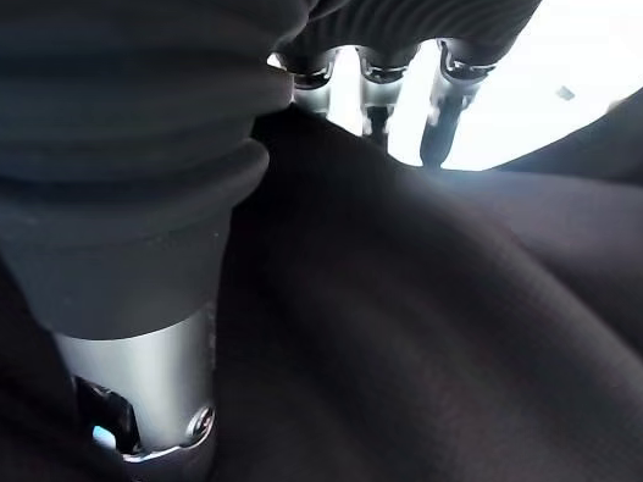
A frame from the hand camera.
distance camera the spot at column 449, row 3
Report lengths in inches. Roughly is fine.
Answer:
Roughly 3 inches.
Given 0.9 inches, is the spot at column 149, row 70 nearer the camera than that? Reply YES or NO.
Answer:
NO.
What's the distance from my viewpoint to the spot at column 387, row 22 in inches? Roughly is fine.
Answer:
Roughly 3 inches.
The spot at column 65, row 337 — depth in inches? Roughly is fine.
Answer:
Roughly 2 inches.
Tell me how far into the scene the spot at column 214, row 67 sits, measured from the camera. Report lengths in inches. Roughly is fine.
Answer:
Roughly 2 inches.
